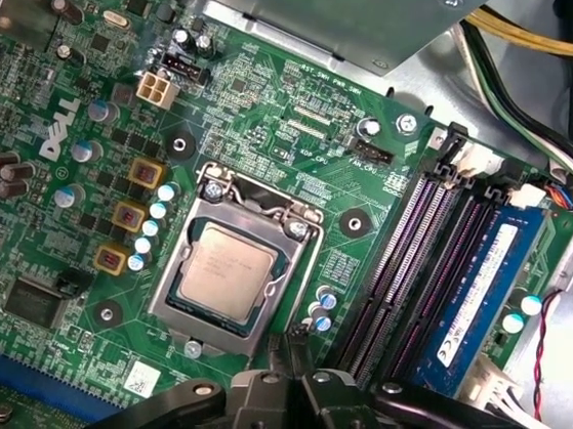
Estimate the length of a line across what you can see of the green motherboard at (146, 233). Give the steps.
True span ≈ 15.9 cm
Opposite edges: (79, 388), (236, 30)
Span in the image = sqrt((236 - 79)^2 + (388 - 30)^2) = 391 px
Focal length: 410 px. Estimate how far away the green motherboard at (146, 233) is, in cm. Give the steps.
Depth = focal length * true span / span in the image = 410 * 15.9 / 391 = 16.7 cm
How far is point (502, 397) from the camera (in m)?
0.137
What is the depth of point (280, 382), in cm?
10.6
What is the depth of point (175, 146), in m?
0.159
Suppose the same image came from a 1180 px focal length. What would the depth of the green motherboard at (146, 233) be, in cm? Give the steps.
Depth = focal length * true span / span in the image = 1180 * 15.9 / 391 = 48.0 cm
